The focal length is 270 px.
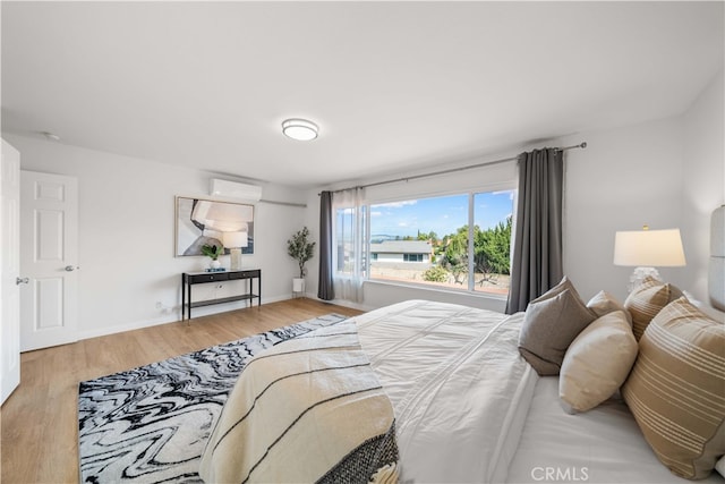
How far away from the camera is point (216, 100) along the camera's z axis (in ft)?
7.31

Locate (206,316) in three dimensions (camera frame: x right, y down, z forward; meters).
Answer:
(-2.54, 1.22, 4.42)

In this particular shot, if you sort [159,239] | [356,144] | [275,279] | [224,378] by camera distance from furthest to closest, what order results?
[275,279]
[159,239]
[356,144]
[224,378]

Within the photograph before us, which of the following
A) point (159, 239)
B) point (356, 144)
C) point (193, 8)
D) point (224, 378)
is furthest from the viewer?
point (159, 239)

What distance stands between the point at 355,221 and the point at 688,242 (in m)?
4.03

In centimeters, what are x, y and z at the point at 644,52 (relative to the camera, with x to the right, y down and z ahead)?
(171, -115, 165)

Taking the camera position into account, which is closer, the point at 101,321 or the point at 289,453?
the point at 289,453

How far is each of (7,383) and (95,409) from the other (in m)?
0.81

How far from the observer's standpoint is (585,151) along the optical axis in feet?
9.50

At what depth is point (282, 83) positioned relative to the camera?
199 centimetres

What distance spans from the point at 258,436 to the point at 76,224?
3850 millimetres

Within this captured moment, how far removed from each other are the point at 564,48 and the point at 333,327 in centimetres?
222

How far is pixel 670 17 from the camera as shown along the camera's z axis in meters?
1.40

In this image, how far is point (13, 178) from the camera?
2230 millimetres

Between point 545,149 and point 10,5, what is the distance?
4.14 metres

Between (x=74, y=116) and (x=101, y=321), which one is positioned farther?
(x=101, y=321)

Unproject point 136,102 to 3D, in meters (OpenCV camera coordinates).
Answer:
(-1.91, -1.17, 2.28)

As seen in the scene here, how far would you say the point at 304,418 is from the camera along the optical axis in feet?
3.18

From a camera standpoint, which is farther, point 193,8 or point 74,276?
point 74,276

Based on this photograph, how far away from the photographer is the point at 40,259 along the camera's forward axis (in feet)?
10.0

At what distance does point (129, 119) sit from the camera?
260 cm

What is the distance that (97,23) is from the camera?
1468mm

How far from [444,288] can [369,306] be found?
1.48 metres
